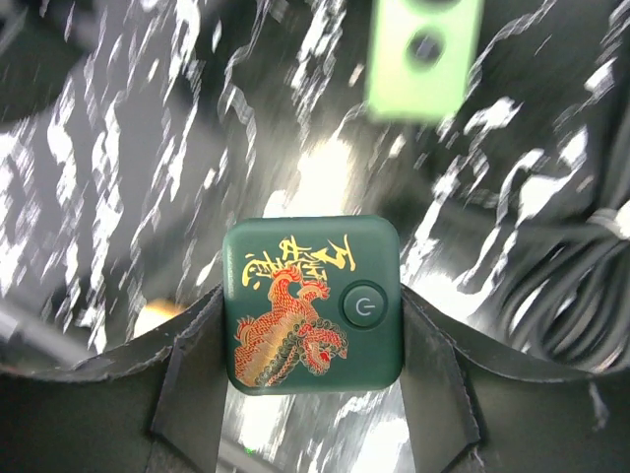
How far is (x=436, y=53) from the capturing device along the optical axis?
0.584 feet

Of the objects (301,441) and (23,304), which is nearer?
(301,441)

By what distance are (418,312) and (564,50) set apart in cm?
16.7

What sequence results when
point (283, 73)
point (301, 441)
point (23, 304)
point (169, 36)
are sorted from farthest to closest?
point (23, 304)
point (301, 441)
point (169, 36)
point (283, 73)

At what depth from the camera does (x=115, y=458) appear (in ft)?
0.095

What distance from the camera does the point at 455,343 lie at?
85 mm

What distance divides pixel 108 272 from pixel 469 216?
0.303 metres

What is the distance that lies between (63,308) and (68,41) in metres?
0.280

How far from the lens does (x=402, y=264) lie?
0.787 ft

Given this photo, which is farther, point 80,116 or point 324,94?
point 80,116

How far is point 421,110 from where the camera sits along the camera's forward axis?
0.188 metres

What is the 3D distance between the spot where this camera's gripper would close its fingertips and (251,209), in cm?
13.9

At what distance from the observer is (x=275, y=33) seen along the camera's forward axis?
24.1 cm

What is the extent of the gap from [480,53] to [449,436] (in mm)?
219

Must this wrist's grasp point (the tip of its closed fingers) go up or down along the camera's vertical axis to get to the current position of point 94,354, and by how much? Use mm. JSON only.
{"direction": "down", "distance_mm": 92}

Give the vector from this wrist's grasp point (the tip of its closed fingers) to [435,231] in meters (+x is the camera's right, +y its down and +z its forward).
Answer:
(0.071, -0.025, 0.079)

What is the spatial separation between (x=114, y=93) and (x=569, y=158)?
316mm

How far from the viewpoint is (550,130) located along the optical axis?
0.196m

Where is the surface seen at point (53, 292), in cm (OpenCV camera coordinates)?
(-26.4, 5.1, 38.0)

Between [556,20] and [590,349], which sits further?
[590,349]

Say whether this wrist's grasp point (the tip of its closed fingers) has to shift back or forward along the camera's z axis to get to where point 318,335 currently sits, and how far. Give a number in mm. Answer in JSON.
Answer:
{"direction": "back", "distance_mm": 33}

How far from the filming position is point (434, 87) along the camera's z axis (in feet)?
0.599

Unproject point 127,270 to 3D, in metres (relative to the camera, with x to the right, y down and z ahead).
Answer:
(-0.167, 0.026, 0.333)

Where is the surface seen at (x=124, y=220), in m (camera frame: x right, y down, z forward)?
(-0.164, -0.017, 0.322)

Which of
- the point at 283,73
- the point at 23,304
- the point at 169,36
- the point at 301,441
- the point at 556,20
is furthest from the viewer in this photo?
the point at 23,304

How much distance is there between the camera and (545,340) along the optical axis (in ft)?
0.713

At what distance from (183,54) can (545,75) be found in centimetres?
22.8
